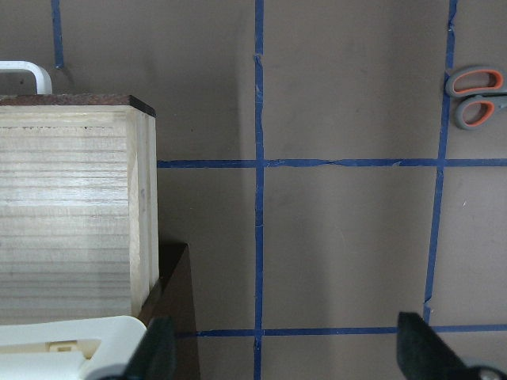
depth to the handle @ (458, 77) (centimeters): 45.5
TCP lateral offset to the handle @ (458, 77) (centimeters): 24.0 to the right
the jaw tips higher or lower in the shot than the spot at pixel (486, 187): lower
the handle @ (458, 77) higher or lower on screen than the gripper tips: higher
